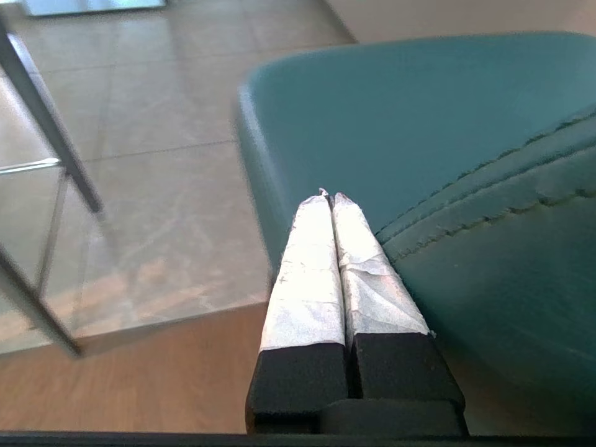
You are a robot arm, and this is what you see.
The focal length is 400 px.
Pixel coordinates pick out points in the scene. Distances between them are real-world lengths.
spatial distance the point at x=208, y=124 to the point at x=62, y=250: 0.66 meters.
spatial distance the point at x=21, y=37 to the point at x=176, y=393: 1.90 meters.
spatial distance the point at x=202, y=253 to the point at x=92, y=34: 1.51 meters.
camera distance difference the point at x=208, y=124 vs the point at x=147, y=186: 0.24 meters.
